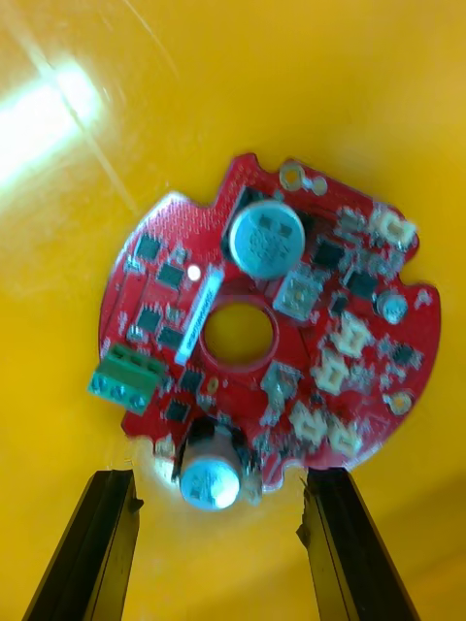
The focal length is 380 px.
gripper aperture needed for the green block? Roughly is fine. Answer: 15 mm
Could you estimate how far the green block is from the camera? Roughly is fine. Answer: 94 mm
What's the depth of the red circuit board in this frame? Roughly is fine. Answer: 95 mm
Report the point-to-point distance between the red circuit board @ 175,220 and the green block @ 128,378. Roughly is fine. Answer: 41 mm
